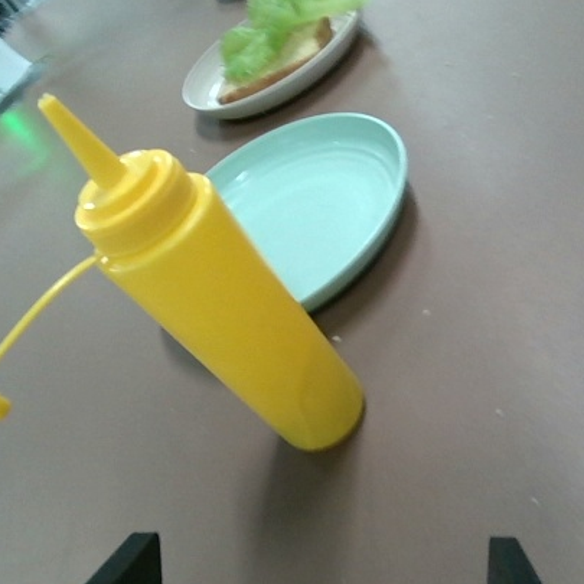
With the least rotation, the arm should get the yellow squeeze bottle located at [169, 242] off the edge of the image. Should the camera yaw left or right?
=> right
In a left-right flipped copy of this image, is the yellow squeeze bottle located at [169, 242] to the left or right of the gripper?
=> right
